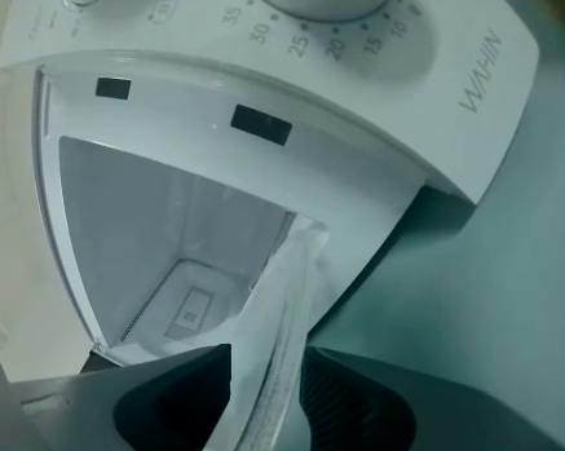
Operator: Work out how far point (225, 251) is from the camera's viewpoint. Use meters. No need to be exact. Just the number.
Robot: 0.41
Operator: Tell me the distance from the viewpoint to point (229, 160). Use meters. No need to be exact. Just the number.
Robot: 0.08
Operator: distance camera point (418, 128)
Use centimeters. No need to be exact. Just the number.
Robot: 5
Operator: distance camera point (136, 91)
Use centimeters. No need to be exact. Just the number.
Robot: 7
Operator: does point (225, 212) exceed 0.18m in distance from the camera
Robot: Yes
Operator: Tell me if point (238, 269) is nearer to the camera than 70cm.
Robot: Yes
